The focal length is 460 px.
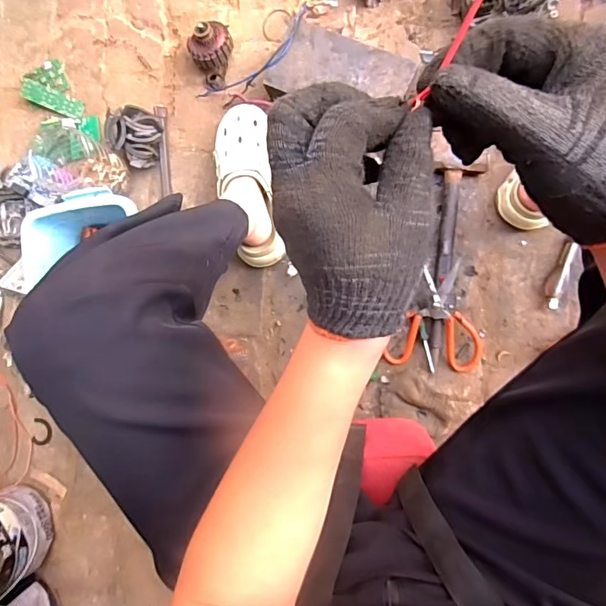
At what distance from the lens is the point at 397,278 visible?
233 millimetres

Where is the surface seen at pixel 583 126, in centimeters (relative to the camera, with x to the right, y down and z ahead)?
(12.7, -8.1, 21.0)

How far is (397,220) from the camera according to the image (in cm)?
22.6

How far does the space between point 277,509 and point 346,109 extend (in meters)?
0.225

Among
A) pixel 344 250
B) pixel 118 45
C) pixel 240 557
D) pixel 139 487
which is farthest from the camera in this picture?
pixel 118 45

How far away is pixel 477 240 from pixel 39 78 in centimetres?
84.8

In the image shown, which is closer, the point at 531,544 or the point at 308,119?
the point at 308,119

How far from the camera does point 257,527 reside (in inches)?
10.97

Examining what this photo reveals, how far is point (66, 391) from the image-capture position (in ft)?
1.188

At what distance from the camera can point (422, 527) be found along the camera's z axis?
1.455 feet

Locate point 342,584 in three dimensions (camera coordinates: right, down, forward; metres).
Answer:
(0.033, 0.235, 0.400)

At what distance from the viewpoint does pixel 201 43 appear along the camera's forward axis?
75.8cm

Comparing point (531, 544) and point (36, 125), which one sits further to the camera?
point (36, 125)

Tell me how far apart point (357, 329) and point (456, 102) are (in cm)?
12.2

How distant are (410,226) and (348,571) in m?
0.326

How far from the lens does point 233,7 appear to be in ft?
2.599

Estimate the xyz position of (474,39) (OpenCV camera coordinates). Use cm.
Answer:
(8.4, -12.9, 22.2)

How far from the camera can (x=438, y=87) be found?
0.219m

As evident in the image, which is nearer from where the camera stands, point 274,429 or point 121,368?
point 274,429

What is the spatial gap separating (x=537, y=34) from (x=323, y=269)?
15.1 cm

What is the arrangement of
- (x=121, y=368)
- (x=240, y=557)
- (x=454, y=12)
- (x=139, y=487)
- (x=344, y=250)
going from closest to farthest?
(x=344, y=250) → (x=240, y=557) → (x=121, y=368) → (x=139, y=487) → (x=454, y=12)

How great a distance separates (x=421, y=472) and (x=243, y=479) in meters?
0.296

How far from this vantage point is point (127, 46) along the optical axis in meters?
0.820
